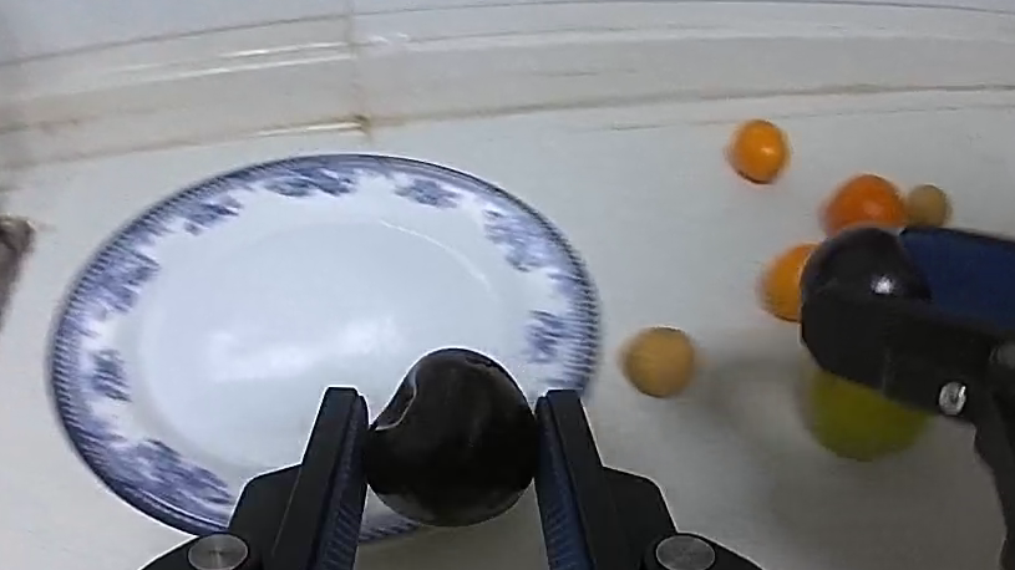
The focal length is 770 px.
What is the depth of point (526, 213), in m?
0.349
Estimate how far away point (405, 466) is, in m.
0.110
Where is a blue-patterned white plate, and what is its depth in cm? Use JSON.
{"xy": [234, 316], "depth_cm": 30.9}
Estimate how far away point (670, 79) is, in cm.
46.0
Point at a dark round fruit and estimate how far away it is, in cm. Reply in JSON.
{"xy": [451, 452], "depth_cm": 10.9}
